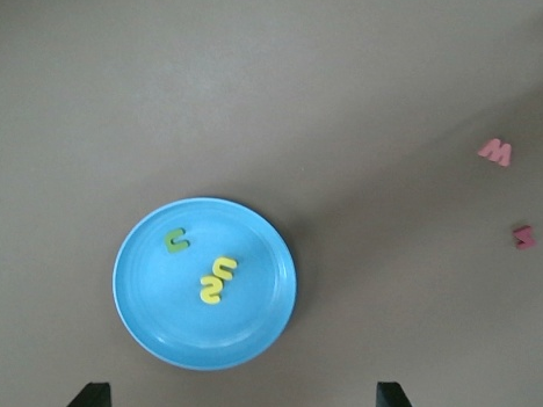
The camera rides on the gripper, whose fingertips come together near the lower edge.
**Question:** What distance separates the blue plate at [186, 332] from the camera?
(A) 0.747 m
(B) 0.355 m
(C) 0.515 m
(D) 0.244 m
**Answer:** (C) 0.515 m

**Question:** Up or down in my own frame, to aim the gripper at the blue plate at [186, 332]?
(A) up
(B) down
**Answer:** (B) down

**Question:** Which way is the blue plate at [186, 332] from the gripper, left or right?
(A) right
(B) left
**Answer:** (B) left

